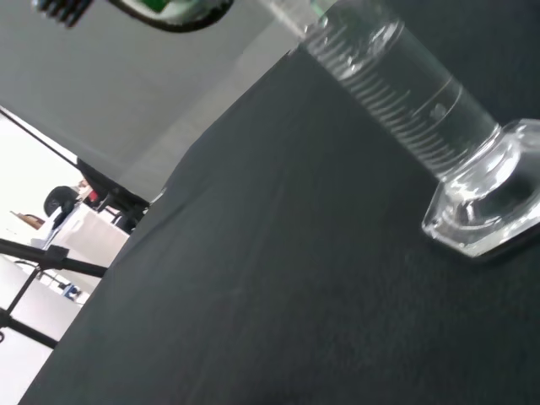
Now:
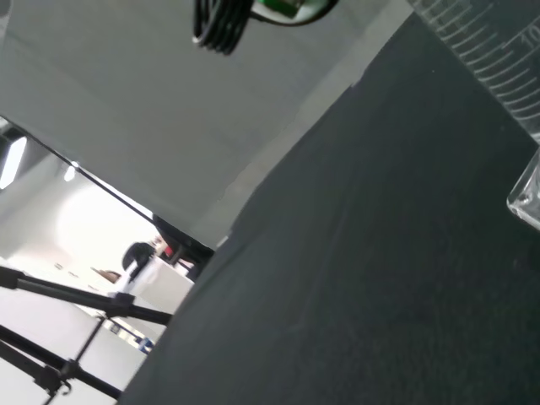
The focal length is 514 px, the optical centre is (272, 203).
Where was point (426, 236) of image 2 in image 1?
[343, 225]
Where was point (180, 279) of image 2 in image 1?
[108, 228]
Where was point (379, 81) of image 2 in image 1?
[313, 56]
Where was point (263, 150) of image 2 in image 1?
[197, 102]
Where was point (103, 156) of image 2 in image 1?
[25, 98]
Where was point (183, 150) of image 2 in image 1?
[113, 96]
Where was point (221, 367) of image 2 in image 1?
[162, 323]
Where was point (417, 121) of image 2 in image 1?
[344, 111]
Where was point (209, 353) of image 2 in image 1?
[149, 309]
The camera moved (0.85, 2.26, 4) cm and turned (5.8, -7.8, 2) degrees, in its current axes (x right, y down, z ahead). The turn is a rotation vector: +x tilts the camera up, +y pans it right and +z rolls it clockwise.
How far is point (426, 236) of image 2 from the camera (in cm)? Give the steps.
Match in image 1: (343, 225)
Lens distortion: small
Corrected for the turn = (343, 225) rotated by (-5.8, 7.8, -2) degrees = (419, 275)
Shift in y = 275 - 236 = 39 px
Pixels from centre = 275 - 203 = 72 px
Depth = (focal length · move down - pixels from centre · move ahead) / shift = (514 · 2.26 - 72 · 4) / 39 = (1161.64 - 288) / 39 = 873.64 / 39 = 22.4 cm
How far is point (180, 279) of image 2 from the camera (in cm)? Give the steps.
Match in image 1: (108, 228)
Lens distortion: small
Corrected for the turn = (108, 228) rotated by (-5.8, 7.8, -2) degrees = (183, 283)
Shift in y = 283 - 279 = 4 px, too small to triangulate
Depth by eye ≈ 277.8 cm
